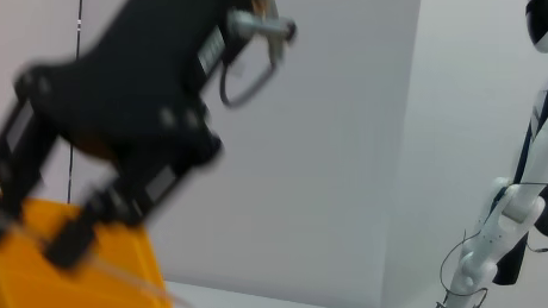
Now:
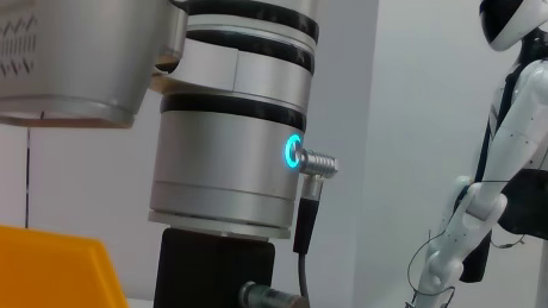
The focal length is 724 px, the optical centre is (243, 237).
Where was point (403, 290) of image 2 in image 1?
[434, 291]
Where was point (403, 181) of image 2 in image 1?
[440, 180]
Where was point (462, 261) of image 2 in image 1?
[496, 262]
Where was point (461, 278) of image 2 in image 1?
[495, 280]
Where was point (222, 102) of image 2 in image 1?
moved
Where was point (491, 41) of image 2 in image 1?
[536, 42]
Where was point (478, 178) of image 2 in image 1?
[516, 180]
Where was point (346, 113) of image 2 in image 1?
[382, 107]
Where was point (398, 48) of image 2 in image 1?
[441, 46]
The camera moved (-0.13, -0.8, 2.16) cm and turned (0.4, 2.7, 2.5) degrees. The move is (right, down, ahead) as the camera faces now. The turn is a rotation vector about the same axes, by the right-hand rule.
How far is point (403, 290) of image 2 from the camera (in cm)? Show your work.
Match in image 1: (434, 291)
Lens distortion: small
Corrected for the turn = (434, 291) rotated by (-0.4, -2.7, -2.5) degrees = (400, 288)
Disparity in x = 400 − 403 = -3 px, too small to triangulate
Depth ≈ 245.6 cm
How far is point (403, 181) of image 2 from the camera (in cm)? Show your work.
Match in image 1: (440, 180)
Lens distortion: small
Corrected for the turn = (440, 180) rotated by (-0.4, -2.7, -2.5) degrees = (401, 178)
Disparity in y = 178 − 181 = -3 px, too small to triangulate
Depth ≈ 239.4 cm
